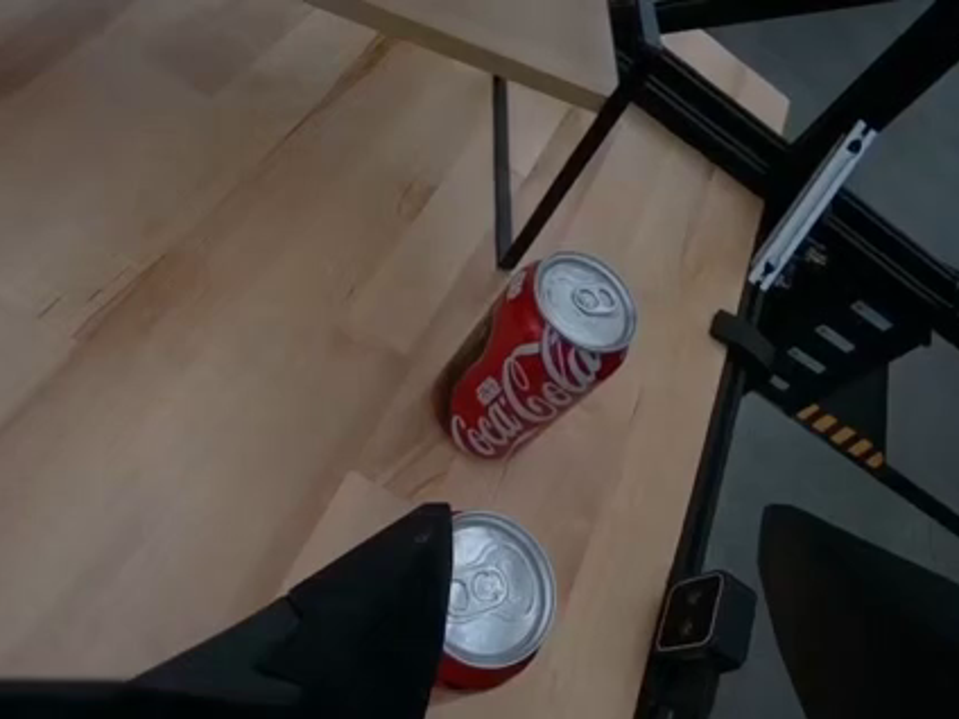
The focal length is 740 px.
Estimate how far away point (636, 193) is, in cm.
58.9
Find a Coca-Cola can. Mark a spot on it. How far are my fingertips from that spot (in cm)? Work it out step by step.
Where the fingertips would meet: at (611, 541), depth ≈ 11.0 cm
Coca-Cola can: at (546, 347), depth ≈ 32.4 cm
Forward = object depth − fingertip depth = 32.4 − 11.0 = 21.4 cm
Right of the fingertips ≈ -0.9 cm
Down from the fingertips ≈ -4.8 cm
Distance = √(forward² + right² + down²) = √(21.4² + (-0.9)² + (-4.8)²) = 22.0 cm
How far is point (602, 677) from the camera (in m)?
0.40
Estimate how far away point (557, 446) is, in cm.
44.7
